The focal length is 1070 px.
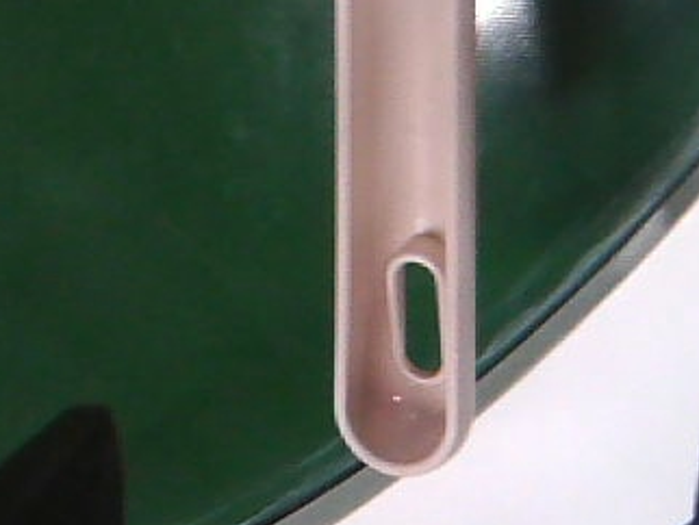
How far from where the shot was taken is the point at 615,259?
0.914 feet

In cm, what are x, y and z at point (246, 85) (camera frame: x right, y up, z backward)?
(-3.2, 5.5, -33.1)

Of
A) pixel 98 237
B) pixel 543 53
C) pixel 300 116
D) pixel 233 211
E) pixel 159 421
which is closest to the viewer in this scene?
pixel 543 53

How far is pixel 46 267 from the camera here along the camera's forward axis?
40.5 centimetres

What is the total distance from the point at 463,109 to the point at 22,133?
8.12 inches

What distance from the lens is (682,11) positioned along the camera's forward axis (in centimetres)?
26.7

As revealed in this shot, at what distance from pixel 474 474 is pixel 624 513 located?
1.70 inches

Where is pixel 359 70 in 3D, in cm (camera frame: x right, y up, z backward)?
(0.2, 4.2, -23.1)

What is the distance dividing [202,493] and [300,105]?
6.83 inches

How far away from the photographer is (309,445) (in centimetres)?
38.9

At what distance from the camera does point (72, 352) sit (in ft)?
1.38

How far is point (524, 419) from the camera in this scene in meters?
0.29

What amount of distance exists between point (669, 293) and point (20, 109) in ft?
0.76

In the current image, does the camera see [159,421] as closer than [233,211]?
No

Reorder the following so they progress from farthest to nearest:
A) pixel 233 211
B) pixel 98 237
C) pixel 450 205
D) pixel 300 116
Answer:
pixel 98 237 → pixel 233 211 → pixel 300 116 → pixel 450 205

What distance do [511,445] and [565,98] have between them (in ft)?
0.32

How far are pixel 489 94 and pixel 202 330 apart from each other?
145 mm

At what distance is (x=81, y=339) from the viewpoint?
415 millimetres

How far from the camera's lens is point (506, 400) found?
0.29 m

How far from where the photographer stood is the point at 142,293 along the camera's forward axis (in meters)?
0.39

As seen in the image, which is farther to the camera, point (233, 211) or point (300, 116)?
point (233, 211)

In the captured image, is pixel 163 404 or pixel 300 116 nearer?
pixel 300 116

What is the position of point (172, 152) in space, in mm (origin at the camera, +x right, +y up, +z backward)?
(-58, 36, -355)
